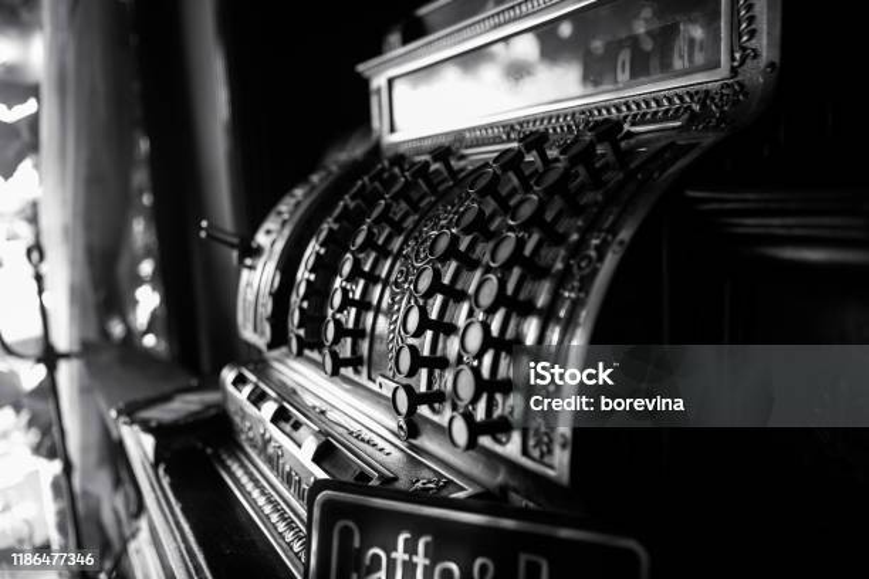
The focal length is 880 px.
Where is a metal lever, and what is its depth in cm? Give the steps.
Position in the image: (230, 241)
Edge pixels: (199, 224), (256, 256)
Apparent span = √((256 − 199)² + (256 − 224)²) = 65 px
Physical span ≈ 6.5 cm
Depth = focal length × physical span / apparent span = 880 × 6.5 / 65 = 88.0 cm
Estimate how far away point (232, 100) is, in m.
1.045
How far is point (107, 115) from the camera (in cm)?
115.8
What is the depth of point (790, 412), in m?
0.559
